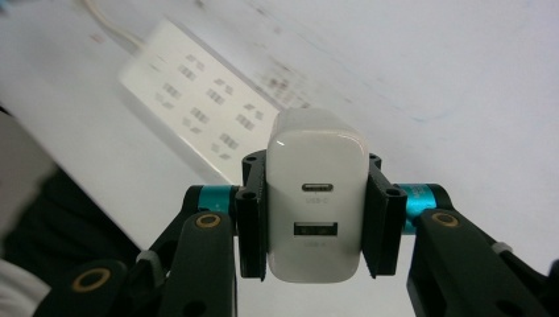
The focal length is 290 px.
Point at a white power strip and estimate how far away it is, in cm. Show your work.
Position in the image: (205, 102)
Edges: (174, 134), (230, 68)
Size in pixels = √((230 − 174)² + (134 − 68)²) = 87 px
Real size ≈ 8.9 cm
Distance = focal length × real size ÷ size in pixels = 290 × 8.9 ÷ 87 = 29.7 cm
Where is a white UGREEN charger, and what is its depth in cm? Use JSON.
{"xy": [317, 153], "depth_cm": 8.5}
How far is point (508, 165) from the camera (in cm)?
27.2
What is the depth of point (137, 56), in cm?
30.0
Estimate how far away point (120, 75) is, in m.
0.338
